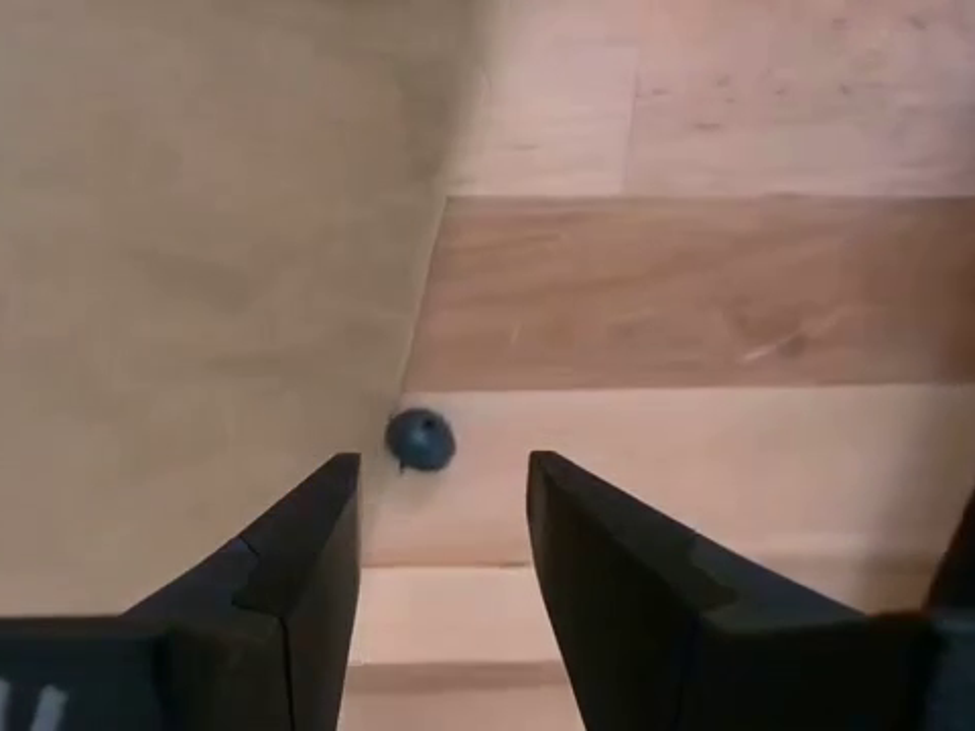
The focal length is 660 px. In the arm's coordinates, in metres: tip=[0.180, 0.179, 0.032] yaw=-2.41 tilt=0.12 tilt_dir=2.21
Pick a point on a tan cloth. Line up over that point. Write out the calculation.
Tan cloth: at (145, 165)
Where the gripper would land: (439, 357)
Gap right in the picture ≈ -0.058 m
Gap up in the picture ≈ 0.043 m
Picture right, in the arm's axes = (cos(yaw), sin(yaw)) = (cos(-2.41), sin(-2.41)) = (-0.744, -0.668)
Picture up, in the arm's axes = (-sin(yaw), cos(yaw)) = (0.668, -0.744)
Move = gap right × picture right + gap up × picture up = -0.058 × (-0.744, -0.668) + 0.043 × (0.668, -0.744) = (0.072, 0.007) m
New position = tip + move = (0.180, 0.179) + (0.072, 0.007) = (0.252, 0.186) m
Length of the move = √(0.072² + 0.007²) = 0.072 m
Lined up before the move (within 0.02 m)? 0.072 ≥ 0.02, so no
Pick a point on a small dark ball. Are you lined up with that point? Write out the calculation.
Small dark ball: at (421, 437)
Where the gripper would land: (439, 357)
Gap right in the picture ≈ -0.004 m
Gap up in the picture ≈ -0.015 m
Picture right, in the arm's axes = (cos(yaw), sin(yaw)) = (cos(-2.41), sin(-2.41)) = (-0.744, -0.668)
Picture up, in the arm's axes = (-sin(yaw), cos(yaw)) = (0.668, -0.744)
Move = gap right × picture right + gap up × picture up = -0.004 × (-0.744, -0.668) + (-0.015) × (0.668, -0.744) = (-0.007, 0.014) m
New position = tip + move = (0.180, 0.179) + (-0.007, 0.014) = (0.173, 0.193) m
Length of the move = √((-0.007)² + 0.014²) = 0.016 m
Lined up (within 0.02 m)? 0.016 < 0.02, so yes
